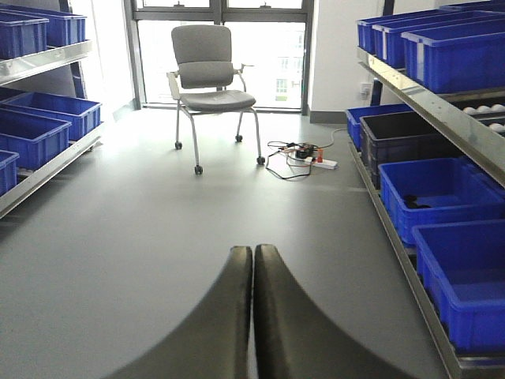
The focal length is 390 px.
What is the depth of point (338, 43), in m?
3.260
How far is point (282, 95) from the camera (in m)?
3.907
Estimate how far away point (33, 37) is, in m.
1.919
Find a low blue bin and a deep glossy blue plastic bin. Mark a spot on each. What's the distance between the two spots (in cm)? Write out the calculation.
Low blue bin: pixel (440, 189), depth ≈ 170.2 cm
Deep glossy blue plastic bin: pixel (460, 256), depth ≈ 123.1 cm
Offset across the image ≈ 25.4 cm
Depth offset = 170.2 − 123.1 = 47.1 cm
Distance = √(offset across the image² + depth offset²) = √(25.4² + 47.1²) = 53.5 cm
